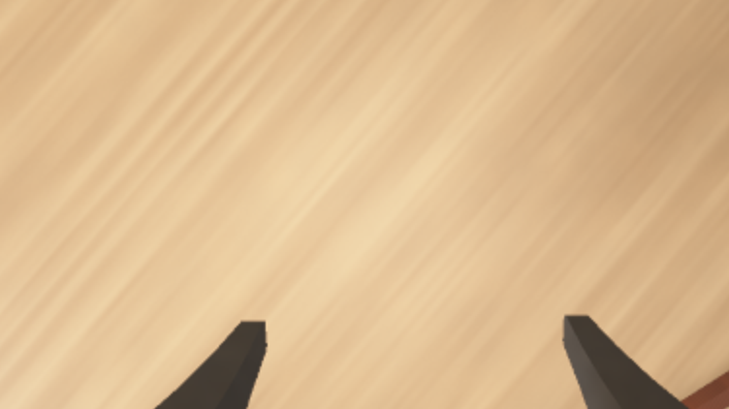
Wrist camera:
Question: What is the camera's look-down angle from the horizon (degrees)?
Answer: 87°

